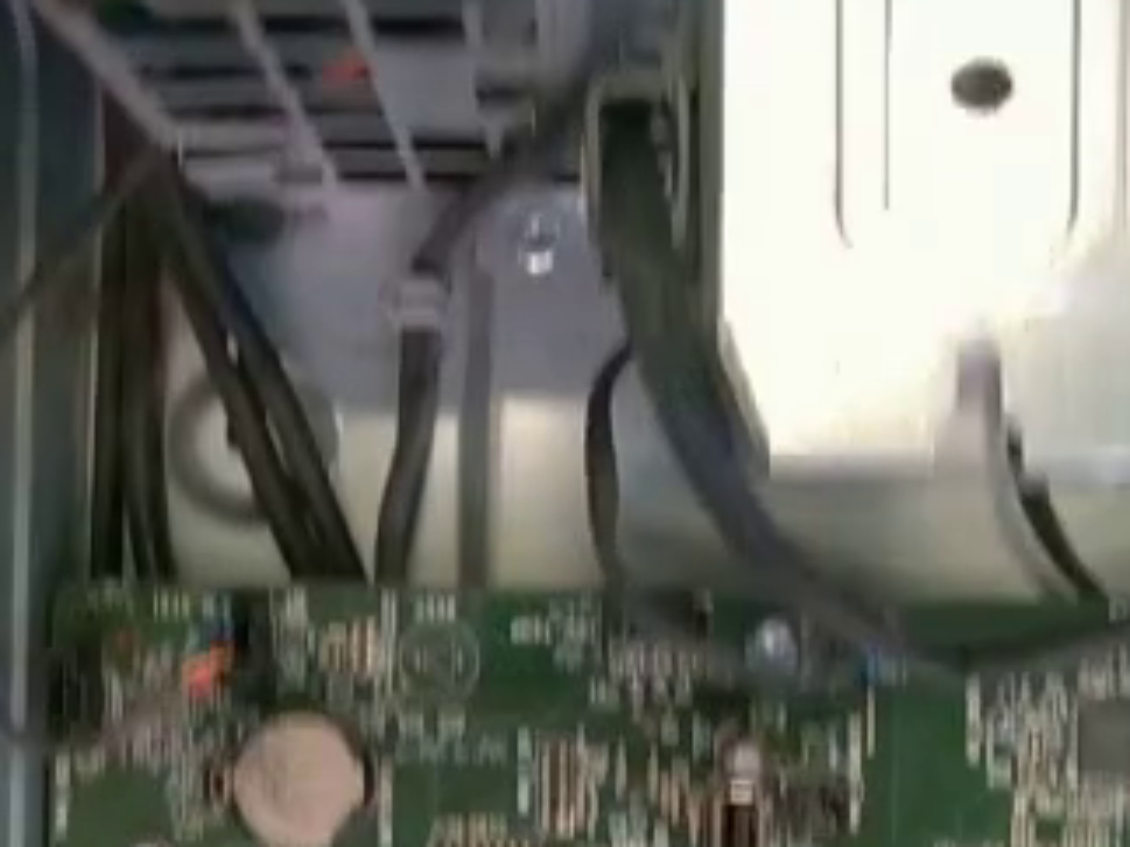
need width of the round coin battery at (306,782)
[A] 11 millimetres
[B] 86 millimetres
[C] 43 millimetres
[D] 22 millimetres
D
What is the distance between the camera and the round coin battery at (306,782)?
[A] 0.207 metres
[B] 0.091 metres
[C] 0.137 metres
A
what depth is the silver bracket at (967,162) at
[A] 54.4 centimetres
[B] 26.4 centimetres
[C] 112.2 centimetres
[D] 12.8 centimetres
D
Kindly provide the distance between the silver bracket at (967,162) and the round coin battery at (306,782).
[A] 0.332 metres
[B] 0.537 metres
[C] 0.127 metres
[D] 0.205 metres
C
